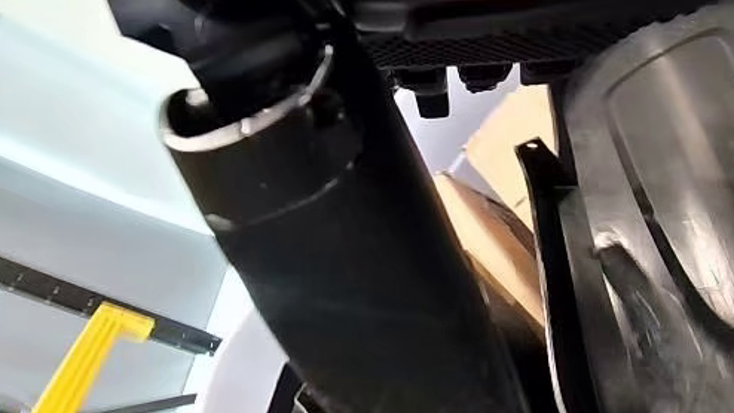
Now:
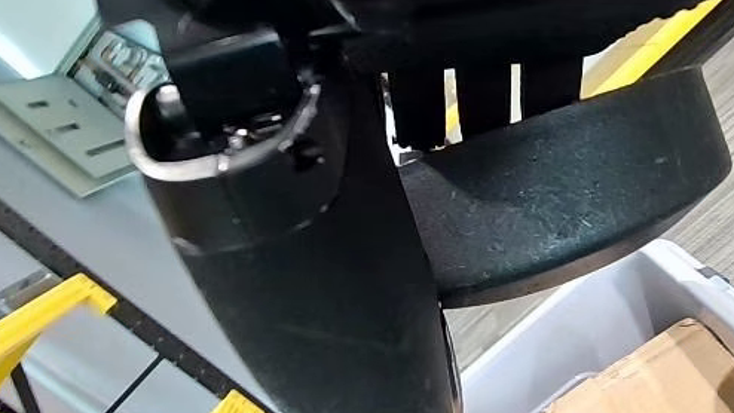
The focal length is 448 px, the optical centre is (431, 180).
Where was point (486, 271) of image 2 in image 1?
moved
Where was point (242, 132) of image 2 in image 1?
moved
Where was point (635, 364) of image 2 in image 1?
hidden
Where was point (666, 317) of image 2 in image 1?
out of view
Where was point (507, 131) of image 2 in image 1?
moved
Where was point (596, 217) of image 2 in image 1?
moved
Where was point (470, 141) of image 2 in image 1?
moved
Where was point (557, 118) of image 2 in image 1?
moved
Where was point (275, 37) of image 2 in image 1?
on the gripper
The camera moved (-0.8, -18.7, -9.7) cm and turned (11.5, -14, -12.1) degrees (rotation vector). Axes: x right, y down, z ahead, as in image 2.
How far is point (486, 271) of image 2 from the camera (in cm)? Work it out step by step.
In image 1: it moved, so can't triangulate
Depth by eye ≈ 8.1 cm
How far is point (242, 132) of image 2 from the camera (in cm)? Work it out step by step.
In image 1: it moved, so can't triangulate
Depth by eye ≈ 6.2 cm
